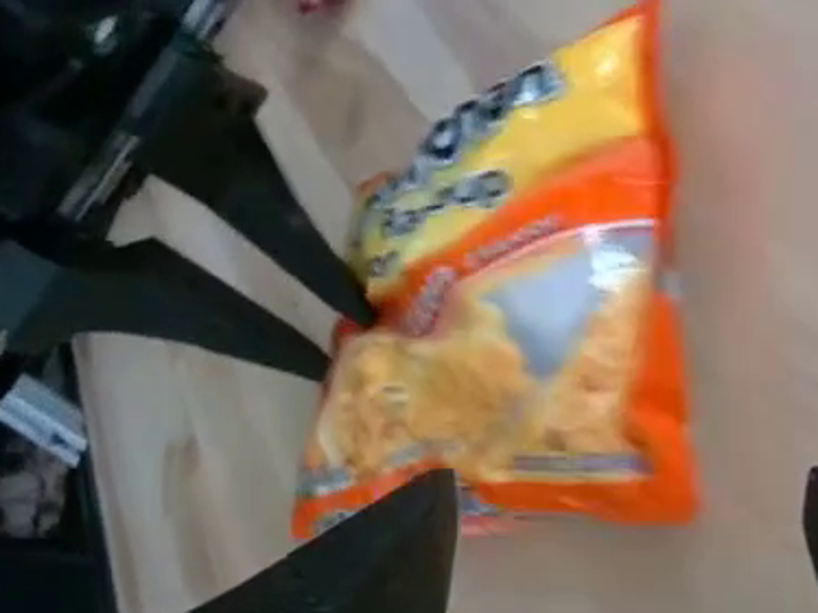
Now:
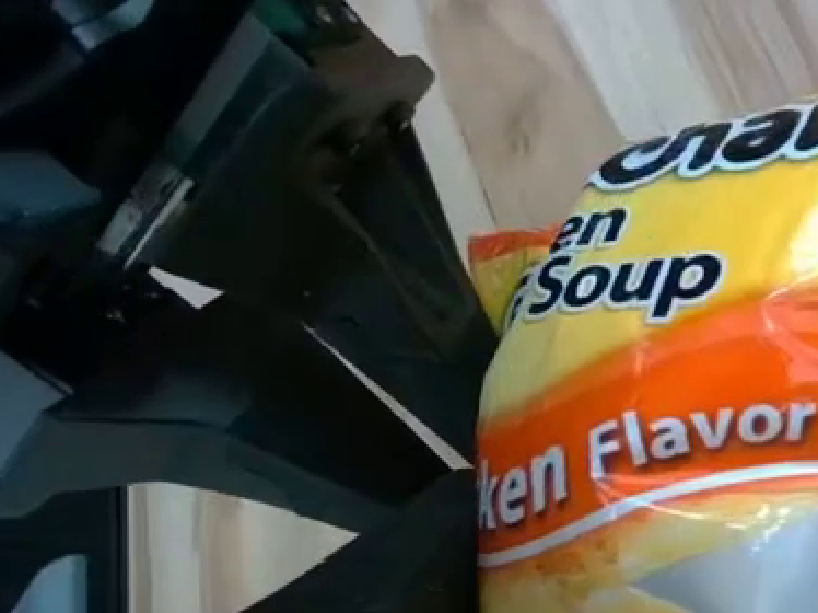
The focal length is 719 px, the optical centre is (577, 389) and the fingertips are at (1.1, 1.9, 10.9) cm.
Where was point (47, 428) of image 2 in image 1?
[55, 285]
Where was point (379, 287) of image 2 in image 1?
[257, 185]
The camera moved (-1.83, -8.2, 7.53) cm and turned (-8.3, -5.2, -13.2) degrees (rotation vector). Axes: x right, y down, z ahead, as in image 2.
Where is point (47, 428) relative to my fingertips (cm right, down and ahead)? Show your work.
In image 1: (55, 285)
Lens distortion: small
Without the rotation = (55, 285) rotated by (8.3, 5.2, 13.2) degrees = (177, 77)
Parallax in y = 77 - 428 = -351 px
Pixels from centre = 77 - 389 = -312 px
Depth = (focal length * move down - pixels from centre * move ahead) / parallax = (719 * (-8.2) - (-312) * 7.53) / (-351) = (-5895.8 - (-2349.36)) / (-351) = -3546.44 / (-351) = 10.1 cm
Right of the camera ≈ -7.6 cm
Down from the camera ≈ 0.6 cm
Offset = (right, down, depth) - fingertips = (-7.6, 0.6, 10.1) - (1.1, 1.9, 10.9) = (-8.7, -1.3, -0.8) cm
If I closed now, would that point be between the fingertips? no
